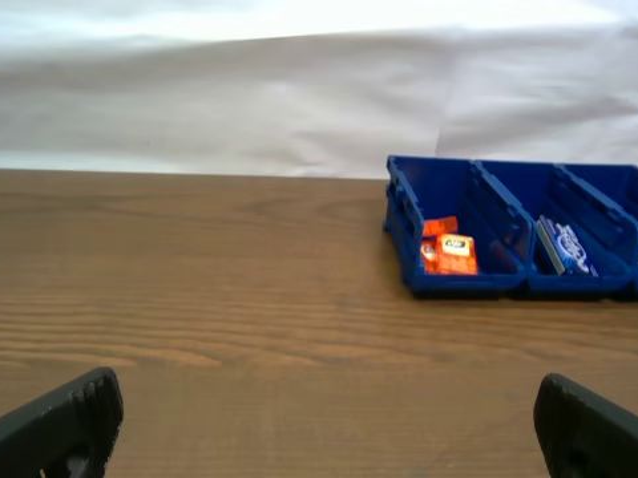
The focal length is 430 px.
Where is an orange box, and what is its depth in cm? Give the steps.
Pixel: (456, 247)
Edge pixels: (436, 254), (475, 254)
Apparent size = 475 − 436 = 39 px
True size ≈ 3.6 cm
Depth = focal length × true size ÷ apparent size = 430 × 3.6 ÷ 39 = 39.7 cm
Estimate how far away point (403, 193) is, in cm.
41.5
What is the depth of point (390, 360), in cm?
33.3
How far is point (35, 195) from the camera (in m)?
0.530
